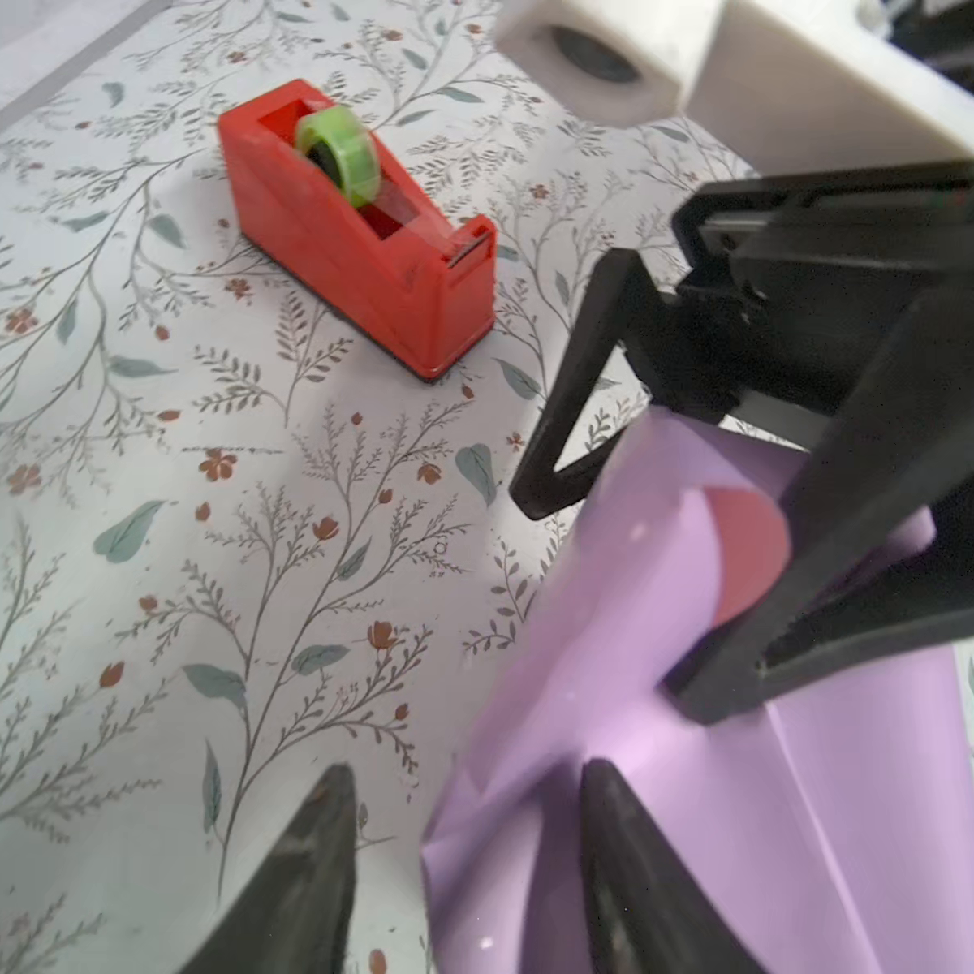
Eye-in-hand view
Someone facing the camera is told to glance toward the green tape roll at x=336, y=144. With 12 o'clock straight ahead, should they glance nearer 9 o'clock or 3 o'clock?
3 o'clock.
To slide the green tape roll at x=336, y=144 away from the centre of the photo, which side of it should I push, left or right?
Right.
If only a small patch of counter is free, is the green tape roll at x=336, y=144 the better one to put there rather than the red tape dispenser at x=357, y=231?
Yes.
